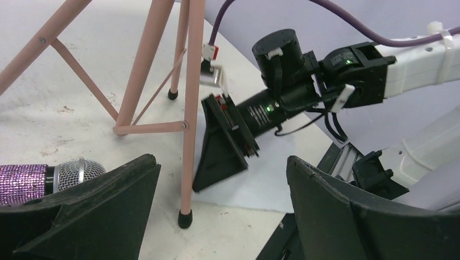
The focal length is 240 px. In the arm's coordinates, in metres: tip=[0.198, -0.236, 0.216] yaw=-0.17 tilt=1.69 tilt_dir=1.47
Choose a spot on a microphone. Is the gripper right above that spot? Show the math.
Microphone: at (31, 181)
Where the gripper would land: (138, 259)
Error right in the image ≈ -0.131 m
Error up in the image ≈ 0.037 m
Image right, in the arm's axes = (cos(yaw), sin(yaw)) = (cos(-0.17), sin(-0.17)) = (0.986, -0.169)
Image up, in the arm's axes = (-sin(yaw), cos(yaw)) = (0.169, 0.986)
Move = error right × image right + error up × image up = -0.131 × (0.986, -0.169) + 0.037 × (0.169, 0.986) = (-0.123, 0.059) m
Target = tip + move = (0.198, -0.236) + (-0.123, 0.059) = (0.075, -0.177) m
Length of the move = √((-0.123)² + 0.059²) = 0.136 m
Lined up (within 0.02 m)? 0.136 ≥ 0.02, so no
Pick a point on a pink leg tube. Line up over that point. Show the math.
Pink leg tube: at (161, 15)
Where the gripper would land: (138, 259)
Error right in the image ≈ -0.076 m (measured parallel to the ground, though from here the point appears right of the landing spot)
Error up in the image ≈ 0.146 m
Image right, in the arm's axes = (cos(yaw), sin(yaw)) = (cos(-0.17), sin(-0.17)) = (0.986, -0.169)
Image up, in the arm's axes = (-sin(yaw), cos(yaw)) = (0.169, 0.986)
Move = error right × image right + error up × image up = -0.076 × (0.986, -0.169) + 0.146 × (0.169, 0.986) = (-0.050, 0.157) m
Target = tip + move = (0.198, -0.236) + (-0.050, 0.157) = (0.148, -0.079) m
Length of the move = √((-0.050)² + 0.157²) = 0.165 m
Lined up before the move (within 0.02 m)? 0.165 ≥ 0.02, so no
